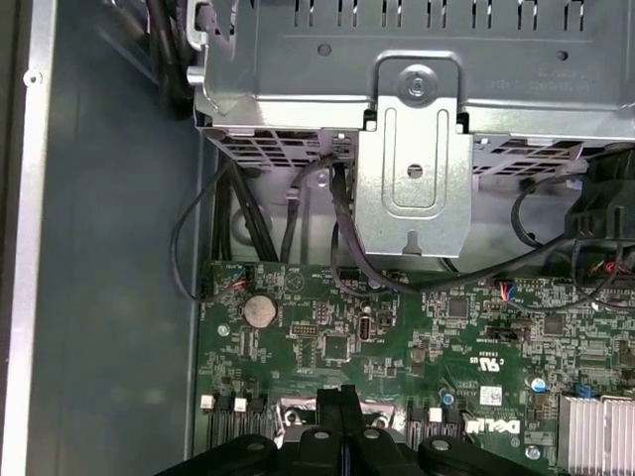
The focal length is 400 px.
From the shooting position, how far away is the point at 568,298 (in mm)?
239

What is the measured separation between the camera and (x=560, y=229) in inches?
9.99

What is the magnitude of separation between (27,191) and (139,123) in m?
0.075

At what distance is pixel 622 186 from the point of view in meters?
0.166

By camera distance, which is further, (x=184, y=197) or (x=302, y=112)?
(x=184, y=197)

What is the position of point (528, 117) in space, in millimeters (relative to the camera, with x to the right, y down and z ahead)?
(90, -53, 165)

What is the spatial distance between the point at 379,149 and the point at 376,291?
0.350ft

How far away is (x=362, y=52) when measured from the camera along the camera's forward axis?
0.168 meters

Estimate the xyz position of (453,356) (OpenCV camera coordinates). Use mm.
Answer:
(86, 71, 243)

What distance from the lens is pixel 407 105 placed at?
16.6 centimetres

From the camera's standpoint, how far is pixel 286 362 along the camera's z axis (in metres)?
0.249

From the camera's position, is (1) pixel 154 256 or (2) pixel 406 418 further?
(2) pixel 406 418

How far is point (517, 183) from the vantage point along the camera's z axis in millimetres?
259

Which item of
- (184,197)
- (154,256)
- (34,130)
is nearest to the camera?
(34,130)

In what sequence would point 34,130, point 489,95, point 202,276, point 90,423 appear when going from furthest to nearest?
point 202,276 → point 489,95 → point 90,423 → point 34,130

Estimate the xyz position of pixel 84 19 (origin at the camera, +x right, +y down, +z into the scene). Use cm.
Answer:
(-7.3, -7.0, 12.3)

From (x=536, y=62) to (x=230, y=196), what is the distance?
19.0 cm

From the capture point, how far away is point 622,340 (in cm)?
23.6

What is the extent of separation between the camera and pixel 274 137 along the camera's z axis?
0.190m

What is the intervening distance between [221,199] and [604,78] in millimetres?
216

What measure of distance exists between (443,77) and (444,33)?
0.019 meters

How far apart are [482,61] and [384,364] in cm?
17.5

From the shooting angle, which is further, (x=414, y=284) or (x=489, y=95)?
(x=414, y=284)
